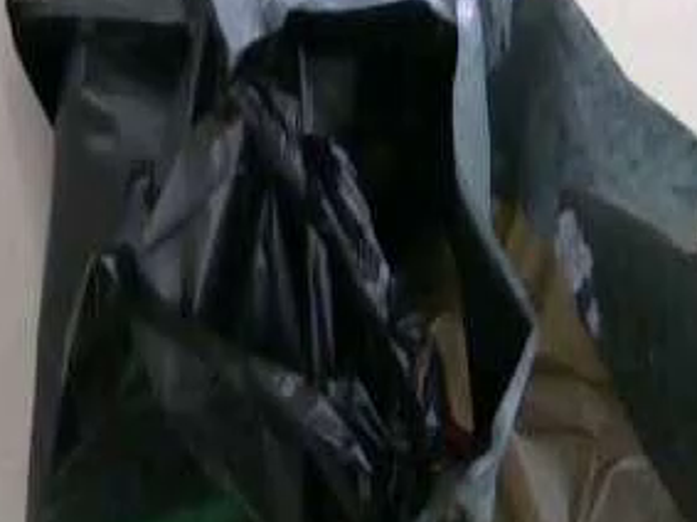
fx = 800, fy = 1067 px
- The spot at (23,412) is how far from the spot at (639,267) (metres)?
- It comes to 0.351 m.
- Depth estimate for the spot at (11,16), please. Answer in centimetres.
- Approximately 31.1 cm.
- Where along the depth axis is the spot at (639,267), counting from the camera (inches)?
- Maybe 4.6 in.
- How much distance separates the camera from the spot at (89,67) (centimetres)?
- It's roughly 31.2 cm from the lens.
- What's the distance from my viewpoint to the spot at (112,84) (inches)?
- Roughly 12.4 in from the viewpoint.
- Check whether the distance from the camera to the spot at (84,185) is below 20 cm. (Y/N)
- N
